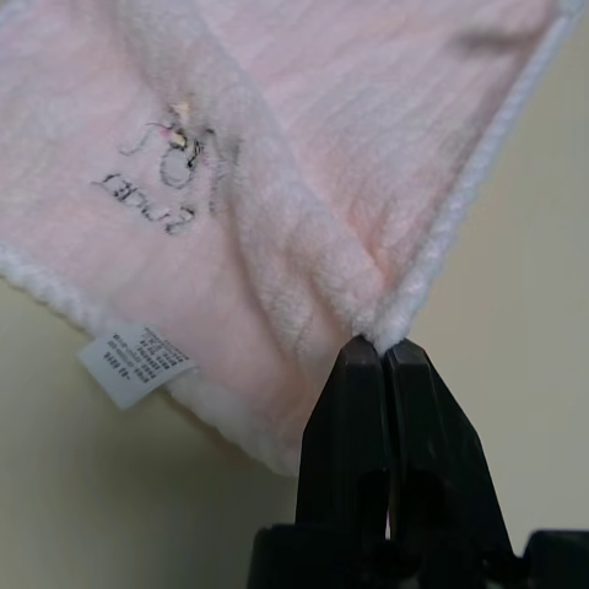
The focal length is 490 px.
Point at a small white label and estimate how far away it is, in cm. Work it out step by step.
Pixel: (130, 361)
Opposite edges: (98, 382), (164, 340)
Apparent size = √((164 - 98)² + (382 - 340)²) = 78 px
Real size ≈ 2.4 cm
Depth = focal length × real size / apparent size = 490 × 2.4 / 78 = 15.1 cm
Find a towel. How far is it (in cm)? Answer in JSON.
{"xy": [239, 177], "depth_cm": 17.6}
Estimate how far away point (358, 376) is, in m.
0.100
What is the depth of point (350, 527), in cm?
7.2
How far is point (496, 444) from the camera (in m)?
0.170
